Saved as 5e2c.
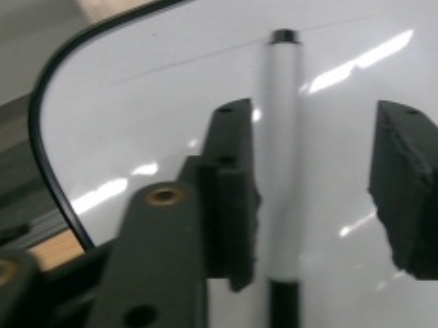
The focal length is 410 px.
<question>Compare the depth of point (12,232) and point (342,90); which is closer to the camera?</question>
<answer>That would be point (342,90).</answer>
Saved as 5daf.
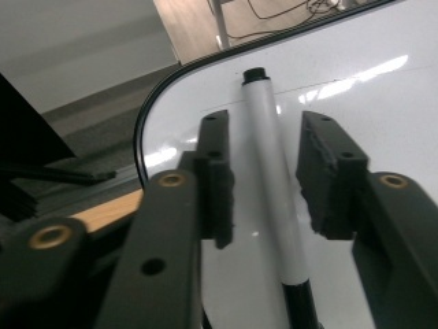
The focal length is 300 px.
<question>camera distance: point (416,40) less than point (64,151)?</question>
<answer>yes</answer>
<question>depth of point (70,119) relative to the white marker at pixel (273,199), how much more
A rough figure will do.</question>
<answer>Roughly 134 cm farther from the camera.</answer>
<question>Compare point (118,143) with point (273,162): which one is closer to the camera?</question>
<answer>The nearer one is point (273,162).</answer>
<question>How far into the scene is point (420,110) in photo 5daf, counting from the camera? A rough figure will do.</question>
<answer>12 cm.</answer>
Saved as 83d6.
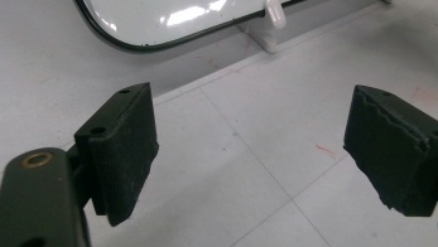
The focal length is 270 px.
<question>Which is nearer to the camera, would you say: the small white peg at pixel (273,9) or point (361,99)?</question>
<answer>Should be point (361,99).</answer>
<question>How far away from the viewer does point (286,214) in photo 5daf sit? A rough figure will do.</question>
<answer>Point (286,214) in photo 5daf sits about 11 cm away.</answer>
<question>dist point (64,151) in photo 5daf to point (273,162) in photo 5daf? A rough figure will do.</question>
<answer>~137 cm</answer>
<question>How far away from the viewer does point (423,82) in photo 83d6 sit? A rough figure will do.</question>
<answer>Around 22 cm.</answer>
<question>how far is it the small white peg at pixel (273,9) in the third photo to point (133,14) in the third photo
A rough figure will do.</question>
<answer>Around 9 cm.</answer>
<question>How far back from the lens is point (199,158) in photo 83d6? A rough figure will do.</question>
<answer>Around 16 cm.</answer>
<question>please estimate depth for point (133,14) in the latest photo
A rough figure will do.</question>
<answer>About 15 cm.</answer>
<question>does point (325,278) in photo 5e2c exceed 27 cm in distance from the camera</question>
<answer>no</answer>
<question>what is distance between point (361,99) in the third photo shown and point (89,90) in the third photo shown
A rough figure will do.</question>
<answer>15 cm</answer>
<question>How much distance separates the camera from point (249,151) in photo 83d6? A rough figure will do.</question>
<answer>16 cm from the camera.</answer>
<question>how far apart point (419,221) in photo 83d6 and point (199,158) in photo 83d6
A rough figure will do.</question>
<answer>~13 cm</answer>
